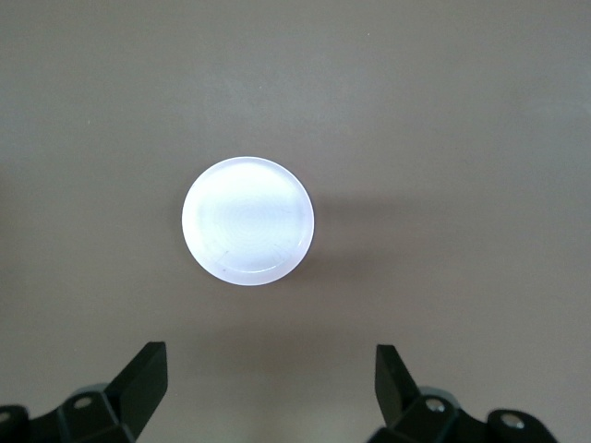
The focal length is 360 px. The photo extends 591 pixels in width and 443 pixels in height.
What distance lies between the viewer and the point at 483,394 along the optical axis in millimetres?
579

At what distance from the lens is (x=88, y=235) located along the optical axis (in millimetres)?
518

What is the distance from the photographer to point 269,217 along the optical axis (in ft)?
1.695

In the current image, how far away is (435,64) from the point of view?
1.586ft

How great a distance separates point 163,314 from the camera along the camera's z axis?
0.543 metres

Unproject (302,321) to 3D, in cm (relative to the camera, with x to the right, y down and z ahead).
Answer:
(0.7, 15.2, 55.1)

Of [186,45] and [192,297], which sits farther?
[192,297]

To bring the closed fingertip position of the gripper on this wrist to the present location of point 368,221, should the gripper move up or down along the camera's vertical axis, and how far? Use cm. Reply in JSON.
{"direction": "up", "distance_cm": 6.1}

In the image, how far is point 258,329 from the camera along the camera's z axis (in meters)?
0.552

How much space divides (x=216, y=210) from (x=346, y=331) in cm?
27.1

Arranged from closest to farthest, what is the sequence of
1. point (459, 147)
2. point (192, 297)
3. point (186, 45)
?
point (186, 45) → point (459, 147) → point (192, 297)

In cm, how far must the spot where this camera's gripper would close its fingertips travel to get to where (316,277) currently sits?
37.7

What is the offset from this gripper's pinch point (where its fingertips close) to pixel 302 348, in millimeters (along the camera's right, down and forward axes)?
(18, 137, 395)

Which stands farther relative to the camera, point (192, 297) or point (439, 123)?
point (192, 297)

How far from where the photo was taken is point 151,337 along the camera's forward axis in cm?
55.0

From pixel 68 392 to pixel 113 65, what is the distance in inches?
19.88

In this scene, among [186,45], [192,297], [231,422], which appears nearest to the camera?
[186,45]

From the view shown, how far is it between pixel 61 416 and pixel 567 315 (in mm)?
677

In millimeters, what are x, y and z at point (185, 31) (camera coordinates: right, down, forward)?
(-149, -253, 468)

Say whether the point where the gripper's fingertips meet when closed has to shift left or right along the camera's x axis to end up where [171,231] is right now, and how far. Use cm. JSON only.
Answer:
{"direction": "left", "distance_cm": 17.3}

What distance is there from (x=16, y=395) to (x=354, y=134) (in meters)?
0.663

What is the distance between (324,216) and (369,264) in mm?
100

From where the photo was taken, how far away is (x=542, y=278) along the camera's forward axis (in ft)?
1.790

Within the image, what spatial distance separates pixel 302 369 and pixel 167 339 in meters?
0.216

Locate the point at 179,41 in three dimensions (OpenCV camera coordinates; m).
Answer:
(-0.157, -0.241, 0.470)

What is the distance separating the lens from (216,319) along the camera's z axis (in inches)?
21.54

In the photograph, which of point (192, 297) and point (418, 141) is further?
point (192, 297)
